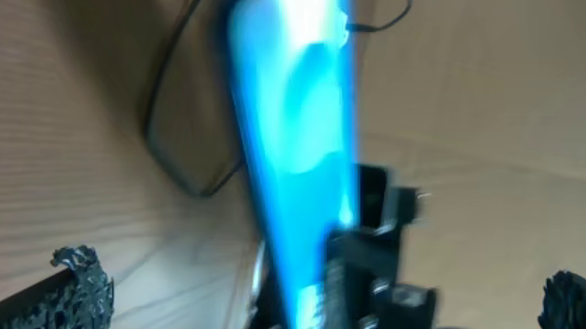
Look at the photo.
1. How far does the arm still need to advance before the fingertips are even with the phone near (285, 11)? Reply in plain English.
The forward distance from the fingertips along the tool axis to the phone near (285, 11) is 5cm.
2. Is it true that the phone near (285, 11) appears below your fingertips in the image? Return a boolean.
False.
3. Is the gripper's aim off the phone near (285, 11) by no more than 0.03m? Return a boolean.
False
